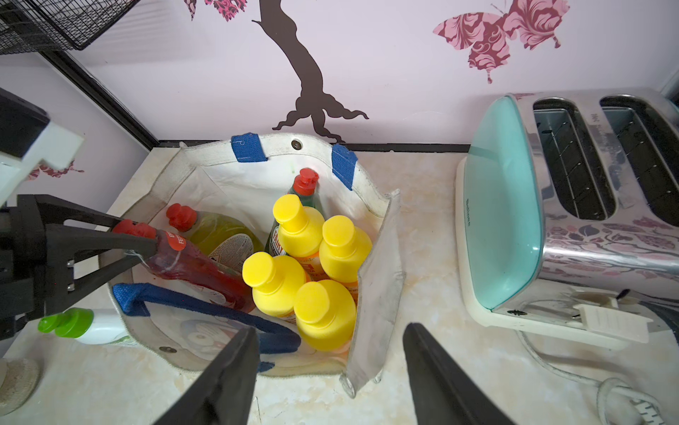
Q1. Does point column 464, row 58 lie farther from the camera than point column 605, row 262?
(1) Yes (2) No
A1. 1

Q2. I want to know how far point column 341, row 64 is from point column 464, row 58.
(1) 112 millimeters (2) 220 millimeters (3) 157 millimeters (4) 309 millimeters
A2. 2

Q3. Tell me if point column 438, row 111 is beyond 300 millimeters from the camera.
(1) No (2) Yes
A3. 2

Q4. How far does point column 263, row 91 sit from point column 99, row 237?
(1) 440 millimeters (2) 202 millimeters (3) 961 millimeters (4) 2099 millimeters
A4. 1

Q5. Given point column 263, row 91 and point column 341, row 64, return the one farther from the camera.
(1) point column 341, row 64 (2) point column 263, row 91
A5. 2

Q6. Which one is deeper in the image, point column 99, row 237 or point column 99, row 378?
(1) point column 99, row 237 (2) point column 99, row 378
A6. 2

